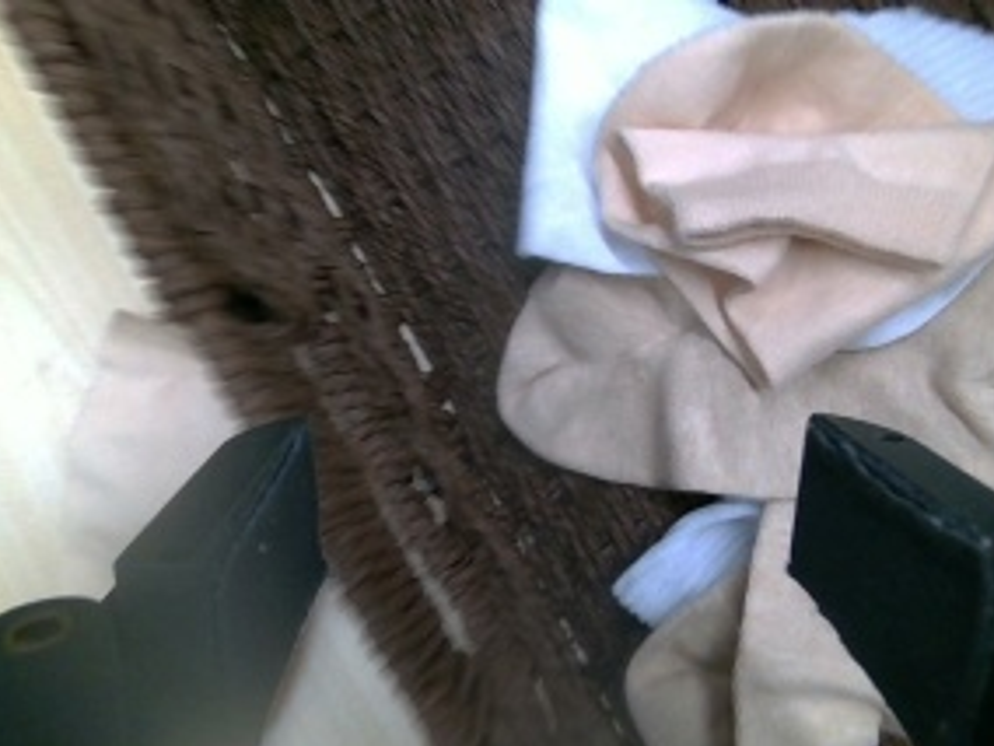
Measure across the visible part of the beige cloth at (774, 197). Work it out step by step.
Real size ≈ 7.8 cm
Edges: (675, 281), (916, 79)
Size in pixels = √((916 - 675)² + (281 - 79)²) = 314 px
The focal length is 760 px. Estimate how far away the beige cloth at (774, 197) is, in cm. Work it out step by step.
Distance from the camera = focal length × real size / size in pixels = 760 × 7.8 / 314 = 18.9 cm
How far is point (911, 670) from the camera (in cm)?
7.7
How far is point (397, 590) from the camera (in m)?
0.136
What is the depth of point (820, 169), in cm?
17.8
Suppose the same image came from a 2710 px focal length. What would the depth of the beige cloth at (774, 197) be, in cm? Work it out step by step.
Distance from the camera = focal length × real size / size in pixels = 2710 × 7.8 / 314 = 67.3 cm
